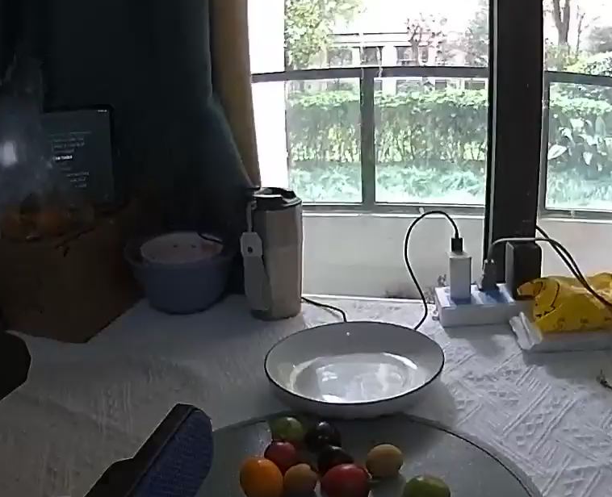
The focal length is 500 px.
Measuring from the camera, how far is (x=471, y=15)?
170.5 cm

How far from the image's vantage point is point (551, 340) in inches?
19.02

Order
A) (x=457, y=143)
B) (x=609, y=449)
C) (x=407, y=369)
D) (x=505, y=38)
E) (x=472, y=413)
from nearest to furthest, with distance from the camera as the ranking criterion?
(x=609, y=449) < (x=472, y=413) < (x=407, y=369) < (x=505, y=38) < (x=457, y=143)

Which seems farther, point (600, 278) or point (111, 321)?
point (111, 321)

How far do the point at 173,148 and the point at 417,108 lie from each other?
4.944 ft

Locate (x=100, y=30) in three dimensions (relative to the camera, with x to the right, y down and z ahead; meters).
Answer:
(-0.338, -0.336, 0.684)

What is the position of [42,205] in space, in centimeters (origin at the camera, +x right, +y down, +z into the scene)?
(-35.3, -5.7, 59.1)

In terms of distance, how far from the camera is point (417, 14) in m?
1.764

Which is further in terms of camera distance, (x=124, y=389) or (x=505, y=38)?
(x=505, y=38)

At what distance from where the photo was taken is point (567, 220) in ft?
6.194

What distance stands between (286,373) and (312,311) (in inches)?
7.37

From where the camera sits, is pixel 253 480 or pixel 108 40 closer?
pixel 253 480

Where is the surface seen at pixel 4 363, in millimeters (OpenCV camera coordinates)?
(-99, 35, 136)

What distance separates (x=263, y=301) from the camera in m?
0.630

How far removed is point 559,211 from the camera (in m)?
1.951

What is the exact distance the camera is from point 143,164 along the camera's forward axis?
76.5 cm

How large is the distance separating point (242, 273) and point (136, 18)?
16.75 inches

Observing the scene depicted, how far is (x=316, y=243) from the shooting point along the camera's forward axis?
217.1 cm

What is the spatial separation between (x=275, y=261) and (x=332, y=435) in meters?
0.293

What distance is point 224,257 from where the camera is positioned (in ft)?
2.240

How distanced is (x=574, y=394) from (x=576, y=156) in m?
1.823

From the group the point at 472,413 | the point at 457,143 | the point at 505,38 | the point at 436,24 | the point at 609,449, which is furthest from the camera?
the point at 457,143

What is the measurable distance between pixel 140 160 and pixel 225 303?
271 millimetres
